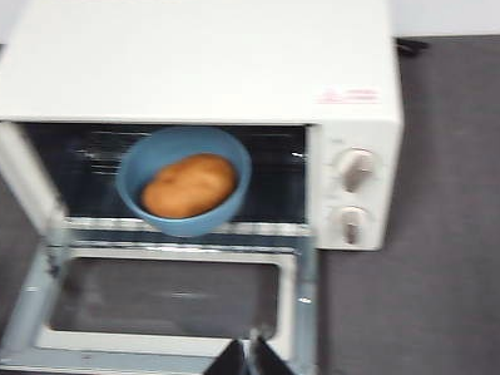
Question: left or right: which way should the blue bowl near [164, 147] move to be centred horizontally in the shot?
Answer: right

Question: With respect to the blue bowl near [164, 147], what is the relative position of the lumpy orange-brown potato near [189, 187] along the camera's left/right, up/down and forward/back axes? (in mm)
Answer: right: 28, then down: 42, then back: 38

